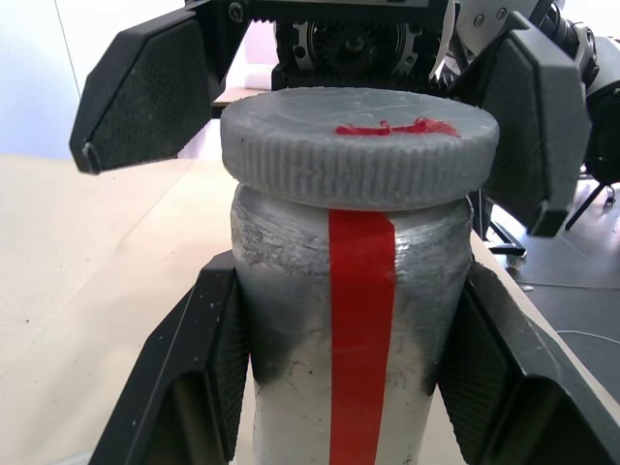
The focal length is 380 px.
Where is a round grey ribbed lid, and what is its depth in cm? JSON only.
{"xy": [285, 147], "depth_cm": 5.5}
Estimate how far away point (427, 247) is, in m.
0.061
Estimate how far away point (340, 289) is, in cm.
6.0
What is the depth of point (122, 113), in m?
0.066
